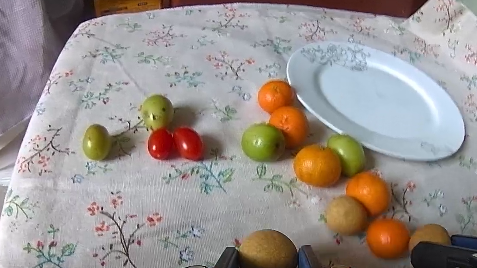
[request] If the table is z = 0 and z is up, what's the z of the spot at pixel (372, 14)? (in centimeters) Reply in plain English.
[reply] Its height is 1.7 cm.
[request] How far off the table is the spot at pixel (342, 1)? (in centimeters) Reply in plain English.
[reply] It's 3.2 cm up.
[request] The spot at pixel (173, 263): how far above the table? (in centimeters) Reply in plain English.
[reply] Its height is 0.0 cm.
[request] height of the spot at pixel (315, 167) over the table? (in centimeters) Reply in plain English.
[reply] Its height is 2.0 cm.
